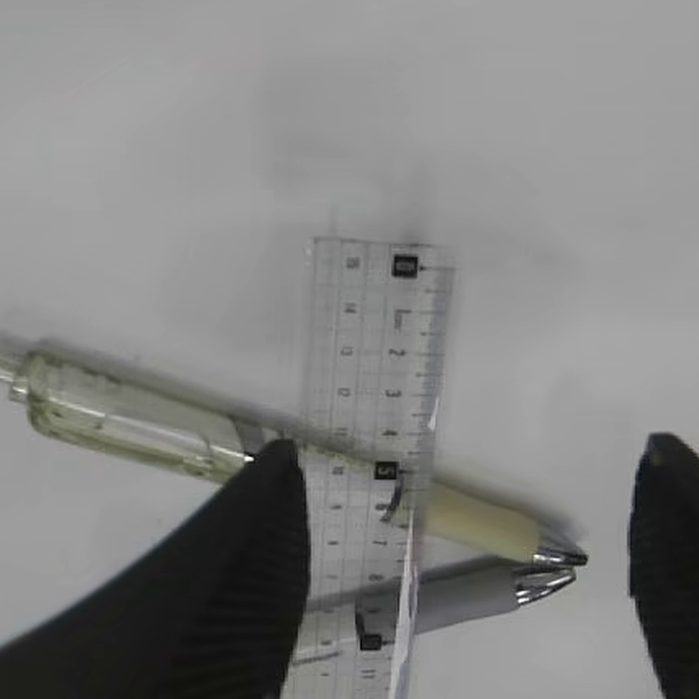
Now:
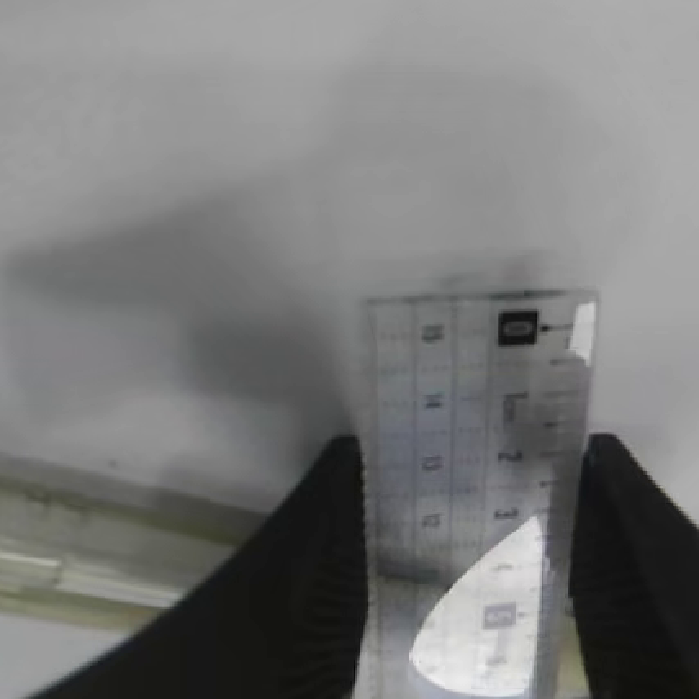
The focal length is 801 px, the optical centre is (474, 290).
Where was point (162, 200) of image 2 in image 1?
[175, 179]
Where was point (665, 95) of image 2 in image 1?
[478, 119]
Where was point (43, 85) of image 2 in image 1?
[110, 110]
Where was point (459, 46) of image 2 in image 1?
[349, 89]
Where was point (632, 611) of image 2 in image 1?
on the gripper
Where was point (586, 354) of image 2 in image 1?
[447, 288]
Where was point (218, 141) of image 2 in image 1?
[208, 143]
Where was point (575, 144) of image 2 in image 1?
[425, 149]
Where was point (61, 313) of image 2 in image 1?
[112, 249]
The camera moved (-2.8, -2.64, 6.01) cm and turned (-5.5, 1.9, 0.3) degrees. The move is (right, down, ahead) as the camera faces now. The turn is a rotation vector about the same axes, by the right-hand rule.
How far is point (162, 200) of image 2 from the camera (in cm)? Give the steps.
In image 1: (175, 179)
Lens distortion: small
Without the rotation = (175, 179) rotated by (5.5, -1.9, -0.3) degrees = (138, 99)
Shift in y = 99 − 200 = -101 px
Pixels from centre = 99 − 290 = -191 px
Depth = (focal length × move down − pixels from centre × move ahead) ÷ shift = (801 × (-2.64) − (-191) × 6.01) ÷ (-101) = (-2114.64 − (-1147.91)) ÷ (-101) = -966.73 ÷ (-101) = 9.6 cm
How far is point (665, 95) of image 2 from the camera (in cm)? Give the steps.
In image 1: (478, 119)
Lens distortion: small
Without the rotation = (478, 119) rotated by (5.5, -1.9, -0.3) degrees = (450, 37)
Shift in x = 450 − 665 = -215 px
Pixels from centre = 450 − 474 = -24 px
Depth = (focal length × move right − pixels from centre × move ahead) ÷ shift = (801 × (-2.8) − (-24) × 6.01) ÷ (-215) = (-2242.8 − (-144.24)) ÷ (-215) = -2098.56 ÷ (-215) = 9.8 cm
